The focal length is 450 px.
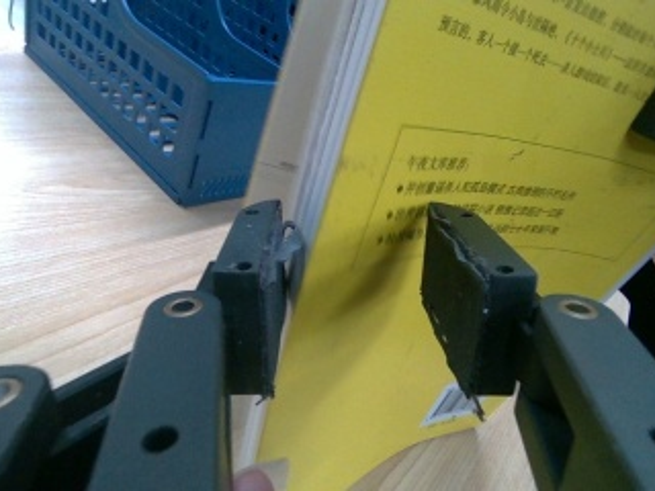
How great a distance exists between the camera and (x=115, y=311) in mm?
210

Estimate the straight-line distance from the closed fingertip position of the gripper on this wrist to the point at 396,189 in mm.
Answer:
16

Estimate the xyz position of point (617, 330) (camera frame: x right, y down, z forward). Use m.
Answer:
(0.044, 0.013, 0.066)

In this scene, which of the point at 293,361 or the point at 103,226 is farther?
the point at 103,226

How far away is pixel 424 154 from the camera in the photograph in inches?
4.05

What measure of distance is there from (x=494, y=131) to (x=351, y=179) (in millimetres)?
46

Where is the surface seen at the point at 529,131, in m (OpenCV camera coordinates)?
(0.054, -0.030, 0.118)

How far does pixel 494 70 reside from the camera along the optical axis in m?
0.101

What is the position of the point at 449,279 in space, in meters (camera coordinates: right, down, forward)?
(0.024, 0.007, 0.089)

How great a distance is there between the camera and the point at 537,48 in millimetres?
103

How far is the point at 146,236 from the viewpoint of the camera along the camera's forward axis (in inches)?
10.28

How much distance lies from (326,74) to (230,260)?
1.53 inches

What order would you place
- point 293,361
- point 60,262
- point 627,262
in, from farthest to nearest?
1. point 60,262
2. point 627,262
3. point 293,361

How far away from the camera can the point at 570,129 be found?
12.4 cm

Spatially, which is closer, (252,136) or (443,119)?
(443,119)

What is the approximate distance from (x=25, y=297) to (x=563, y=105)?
223 millimetres

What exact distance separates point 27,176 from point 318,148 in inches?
9.89

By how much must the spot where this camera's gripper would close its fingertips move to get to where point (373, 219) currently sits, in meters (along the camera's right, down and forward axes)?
(0.006, -0.001, -0.008)

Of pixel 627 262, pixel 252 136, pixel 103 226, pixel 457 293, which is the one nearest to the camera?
pixel 457 293

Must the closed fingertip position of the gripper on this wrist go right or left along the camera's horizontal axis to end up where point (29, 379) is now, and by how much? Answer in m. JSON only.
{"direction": "left", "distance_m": 0.043}

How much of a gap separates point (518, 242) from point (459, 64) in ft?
0.218

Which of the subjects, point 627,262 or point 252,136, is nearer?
point 627,262

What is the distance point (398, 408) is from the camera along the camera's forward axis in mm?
175

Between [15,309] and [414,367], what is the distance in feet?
0.560

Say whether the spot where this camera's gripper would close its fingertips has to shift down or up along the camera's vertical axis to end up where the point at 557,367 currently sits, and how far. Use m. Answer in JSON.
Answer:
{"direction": "down", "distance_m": 0.022}

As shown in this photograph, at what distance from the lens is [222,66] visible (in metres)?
0.485

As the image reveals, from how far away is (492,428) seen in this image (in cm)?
23.8
